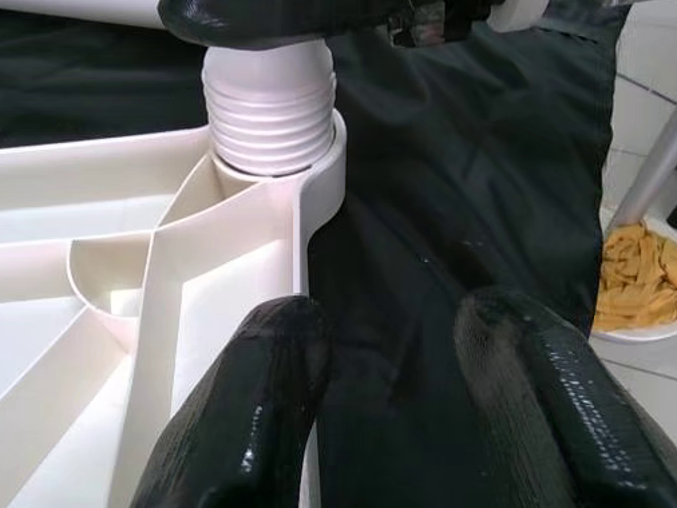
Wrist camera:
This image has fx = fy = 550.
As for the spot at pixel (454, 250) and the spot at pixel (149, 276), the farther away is the spot at pixel (454, 250).
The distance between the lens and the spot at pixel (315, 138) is twenty-one centimetres.
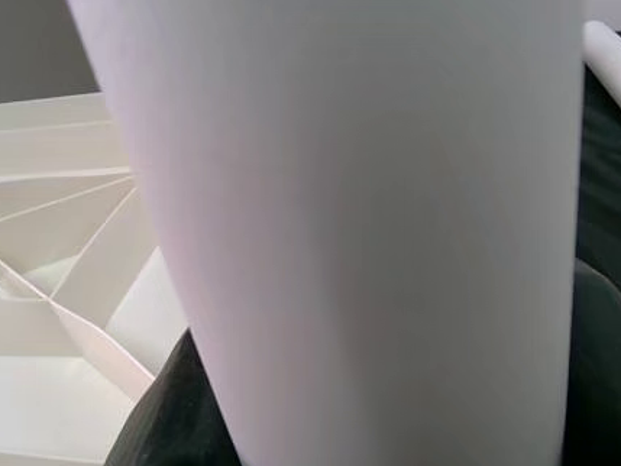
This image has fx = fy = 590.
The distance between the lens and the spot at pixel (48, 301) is twenty-six centimetres.
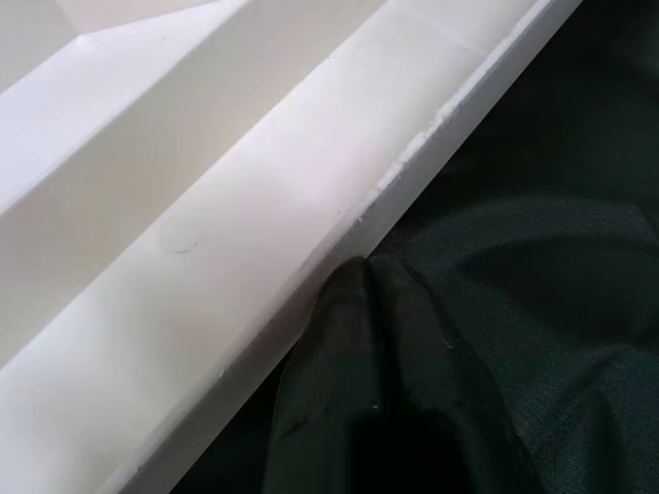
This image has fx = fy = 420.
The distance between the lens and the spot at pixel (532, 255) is eleven centimetres.
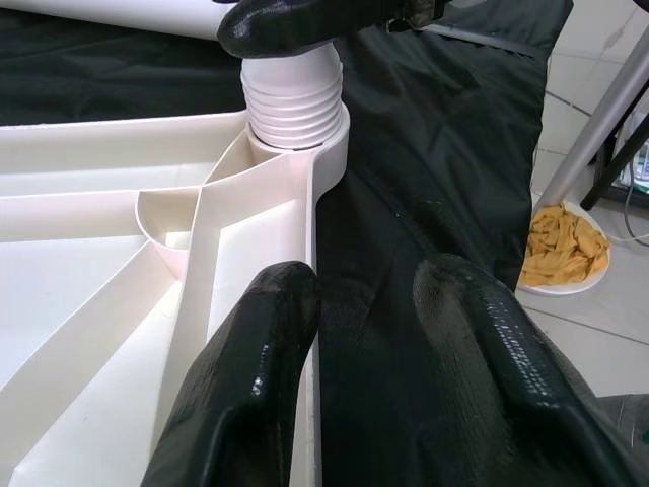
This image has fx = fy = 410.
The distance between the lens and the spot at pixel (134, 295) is eighteen centimetres.
